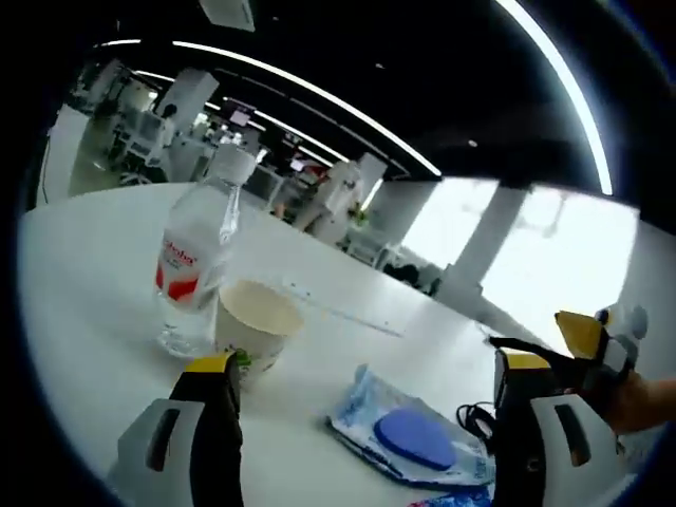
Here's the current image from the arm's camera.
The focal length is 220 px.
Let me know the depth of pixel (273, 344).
approx. 6.0 in
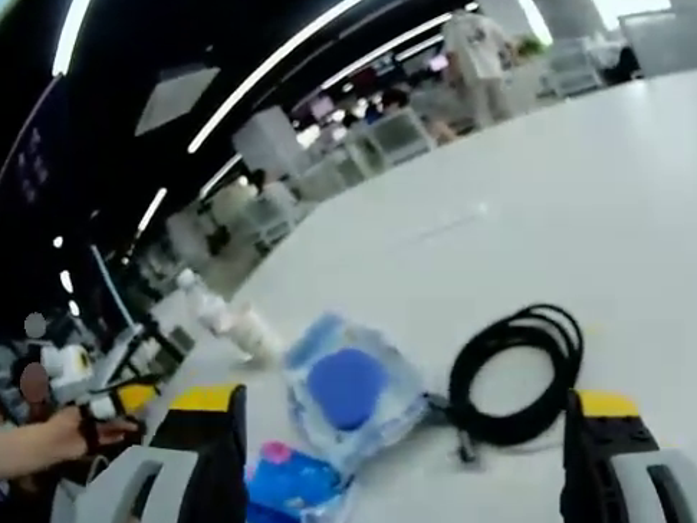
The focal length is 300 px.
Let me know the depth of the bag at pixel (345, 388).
approx. 11.0 in
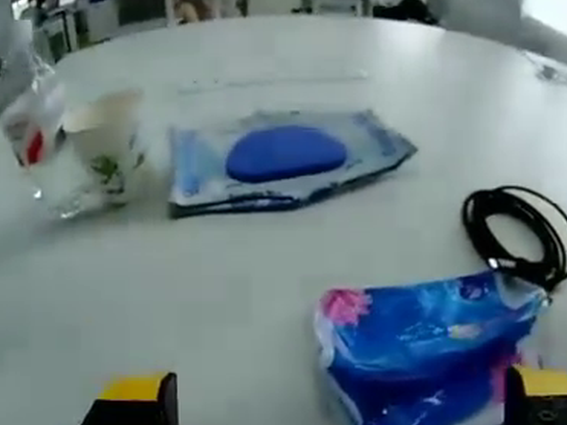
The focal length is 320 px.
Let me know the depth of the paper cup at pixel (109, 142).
approx. 8.5 in
